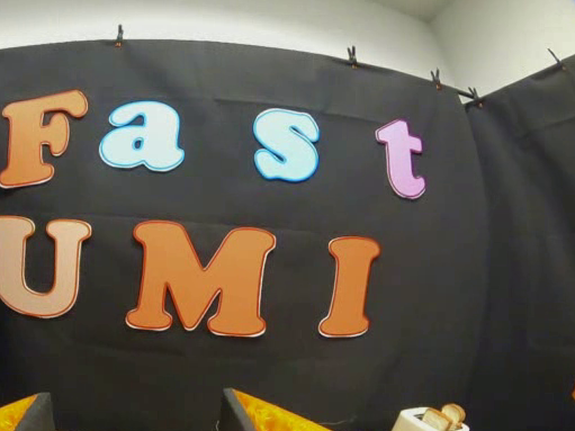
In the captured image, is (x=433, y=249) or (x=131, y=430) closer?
(x=131, y=430)

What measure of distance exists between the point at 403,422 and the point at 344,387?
22.9cm

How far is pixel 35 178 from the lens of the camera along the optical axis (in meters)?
0.793

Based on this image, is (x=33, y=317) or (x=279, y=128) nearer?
(x=33, y=317)

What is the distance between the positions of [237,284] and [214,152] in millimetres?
390

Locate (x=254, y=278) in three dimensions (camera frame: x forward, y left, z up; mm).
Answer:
(890, 78, -177)

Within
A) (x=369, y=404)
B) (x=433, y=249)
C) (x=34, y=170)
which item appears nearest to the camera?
(x=34, y=170)

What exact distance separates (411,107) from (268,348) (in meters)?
0.983

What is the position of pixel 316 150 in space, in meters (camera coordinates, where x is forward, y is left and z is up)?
(1.013, -0.092, 0.204)

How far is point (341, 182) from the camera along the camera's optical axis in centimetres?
102.0

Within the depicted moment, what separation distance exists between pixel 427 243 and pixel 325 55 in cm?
72.9

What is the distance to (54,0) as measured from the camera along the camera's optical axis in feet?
2.941

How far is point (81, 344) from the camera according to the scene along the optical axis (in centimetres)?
74.2

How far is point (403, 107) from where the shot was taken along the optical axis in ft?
3.800

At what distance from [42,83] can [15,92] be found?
0.094 metres

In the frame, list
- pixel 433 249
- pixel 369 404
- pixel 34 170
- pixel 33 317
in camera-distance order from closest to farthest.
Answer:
pixel 33 317 < pixel 34 170 < pixel 369 404 < pixel 433 249

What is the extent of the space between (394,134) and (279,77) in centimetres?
40.7

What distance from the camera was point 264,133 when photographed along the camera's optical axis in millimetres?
969

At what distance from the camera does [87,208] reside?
812mm

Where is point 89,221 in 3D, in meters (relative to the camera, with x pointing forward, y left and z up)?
(0.803, 0.493, -0.011)

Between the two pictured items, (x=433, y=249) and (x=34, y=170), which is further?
(x=433, y=249)

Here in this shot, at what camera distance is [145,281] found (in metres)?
0.805

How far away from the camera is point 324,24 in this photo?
3.858 feet
